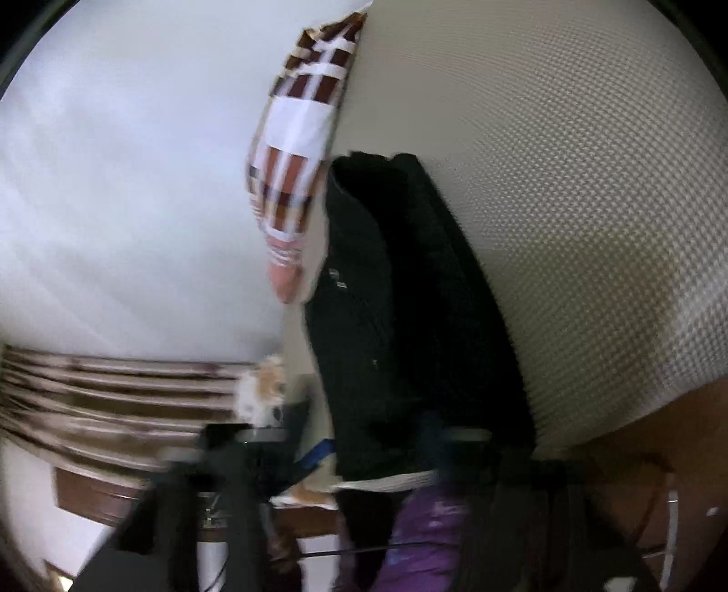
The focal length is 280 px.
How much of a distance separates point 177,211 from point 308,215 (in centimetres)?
43.7

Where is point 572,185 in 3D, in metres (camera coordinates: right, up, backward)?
(0.081, 0.048, -0.078)

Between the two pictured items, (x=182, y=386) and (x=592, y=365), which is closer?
(x=592, y=365)

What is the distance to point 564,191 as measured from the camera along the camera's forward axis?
0.082m

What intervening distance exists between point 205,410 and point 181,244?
0.837 metres

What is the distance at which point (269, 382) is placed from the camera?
974 millimetres

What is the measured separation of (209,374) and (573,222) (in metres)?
1.475

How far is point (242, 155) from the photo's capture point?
53.8cm

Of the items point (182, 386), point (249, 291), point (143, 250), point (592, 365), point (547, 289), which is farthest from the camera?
point (182, 386)

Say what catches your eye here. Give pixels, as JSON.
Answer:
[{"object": "pants", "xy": [409, 310]}]

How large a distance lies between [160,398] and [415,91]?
4.877 feet

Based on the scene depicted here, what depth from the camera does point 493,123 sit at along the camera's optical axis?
0.111m

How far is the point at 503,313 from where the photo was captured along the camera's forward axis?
0.386 feet

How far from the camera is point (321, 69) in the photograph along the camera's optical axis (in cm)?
29.4

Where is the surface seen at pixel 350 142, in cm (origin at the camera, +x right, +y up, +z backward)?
(-1.8, 21.6, -31.7)

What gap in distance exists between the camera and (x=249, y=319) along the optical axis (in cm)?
108.5

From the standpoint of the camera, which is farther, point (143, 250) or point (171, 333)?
point (171, 333)

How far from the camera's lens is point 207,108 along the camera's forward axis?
0.410 meters
